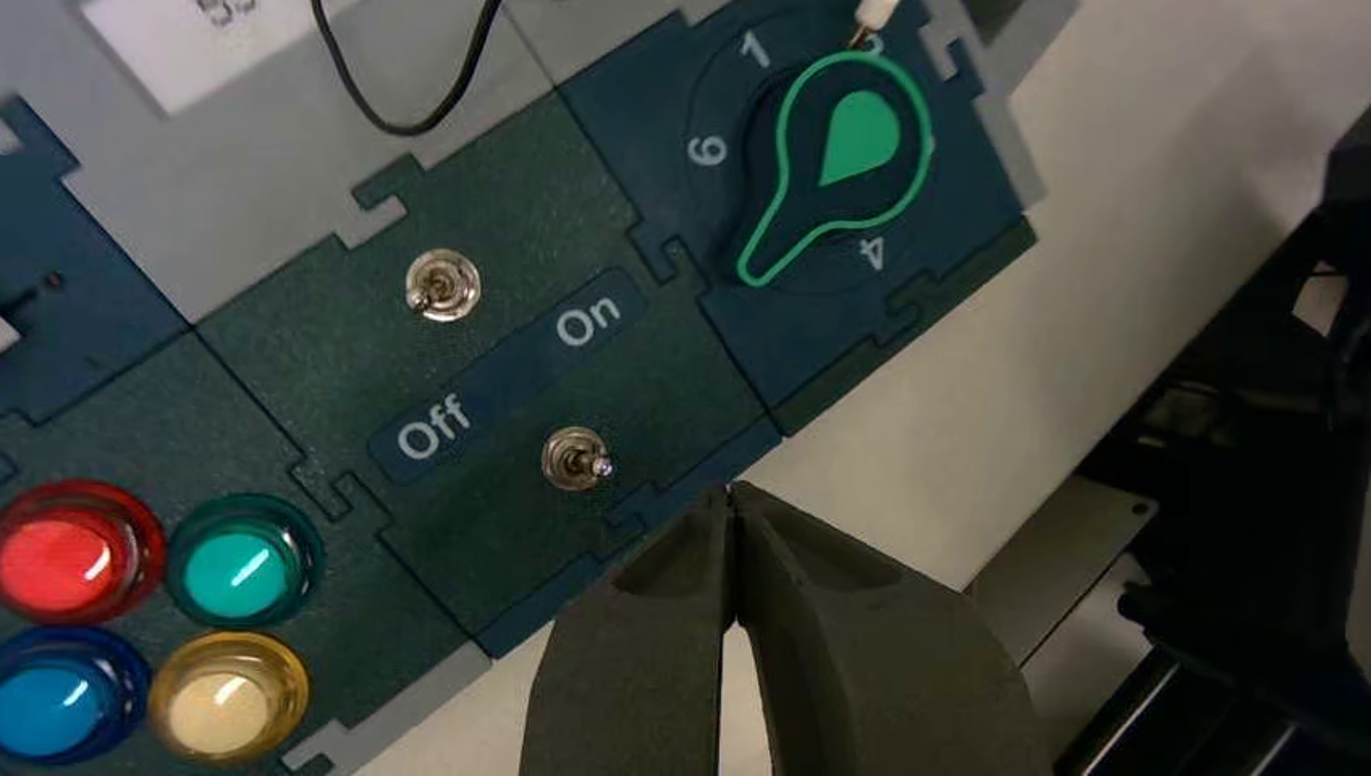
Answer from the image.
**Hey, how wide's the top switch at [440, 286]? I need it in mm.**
Roughly 19 mm.

